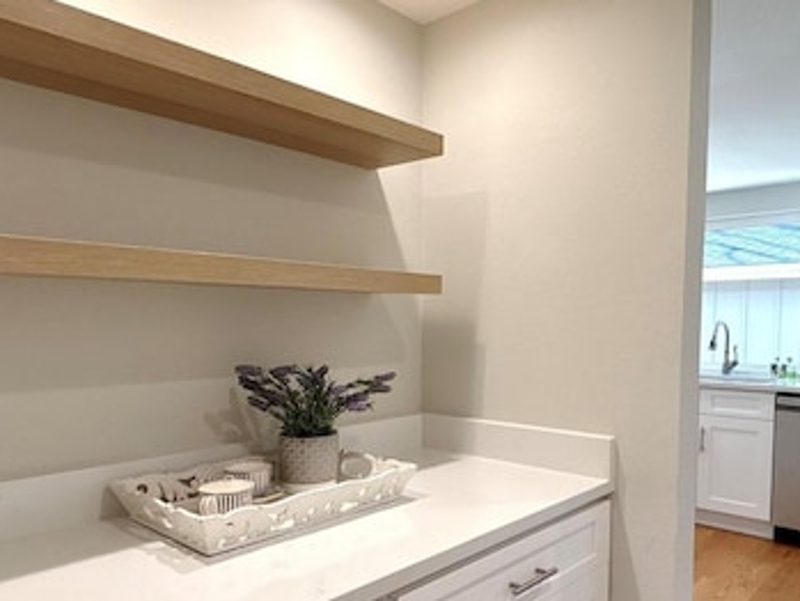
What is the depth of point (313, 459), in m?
1.374
